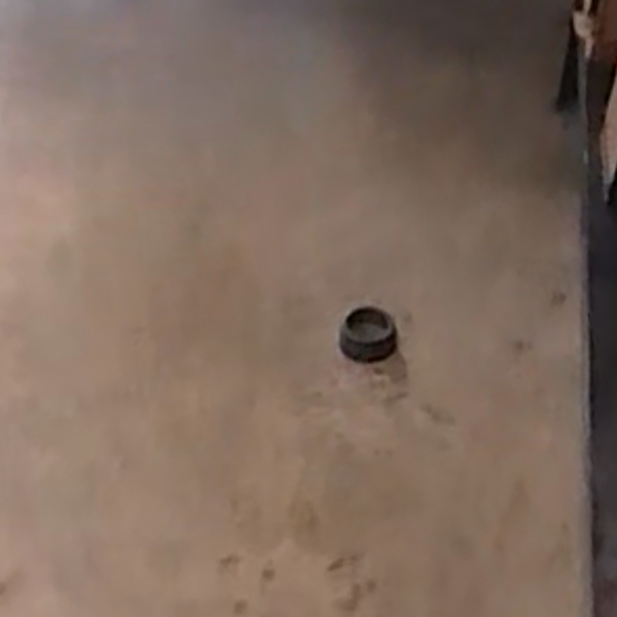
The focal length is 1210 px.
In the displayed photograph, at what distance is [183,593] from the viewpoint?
176.9cm

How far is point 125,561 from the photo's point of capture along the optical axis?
70.76 inches

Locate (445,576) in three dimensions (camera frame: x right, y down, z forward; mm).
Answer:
(195, 380, 1758)

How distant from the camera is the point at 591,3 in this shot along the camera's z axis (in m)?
2.60

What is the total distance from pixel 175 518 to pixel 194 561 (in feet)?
0.31

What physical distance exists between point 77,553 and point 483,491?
609 mm

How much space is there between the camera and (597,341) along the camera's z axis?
75.95 inches

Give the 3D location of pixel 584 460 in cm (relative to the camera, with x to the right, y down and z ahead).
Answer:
(41.2, 22.4, 183.2)

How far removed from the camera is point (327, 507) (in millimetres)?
1849

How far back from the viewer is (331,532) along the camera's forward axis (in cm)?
182.4

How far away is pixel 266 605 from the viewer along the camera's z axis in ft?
5.68

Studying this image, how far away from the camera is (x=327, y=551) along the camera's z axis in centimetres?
179.1

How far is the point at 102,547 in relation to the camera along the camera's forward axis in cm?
182.0

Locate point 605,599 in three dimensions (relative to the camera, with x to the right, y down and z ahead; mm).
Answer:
(336, 328, 1403)

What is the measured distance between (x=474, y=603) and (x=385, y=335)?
1.970 ft

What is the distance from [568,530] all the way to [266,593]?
0.44m
